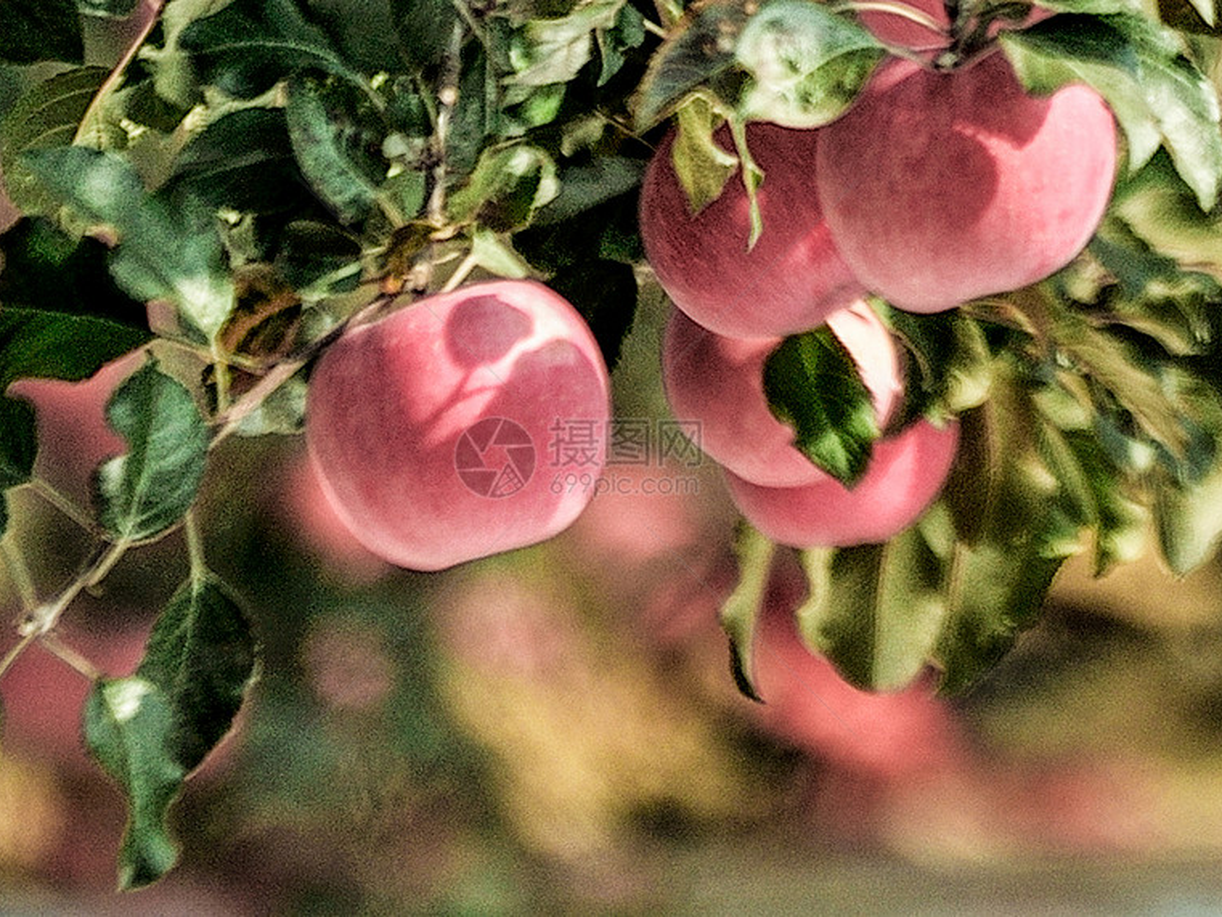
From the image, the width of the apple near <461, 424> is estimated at 7 cm.
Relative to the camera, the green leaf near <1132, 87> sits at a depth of 43 cm.
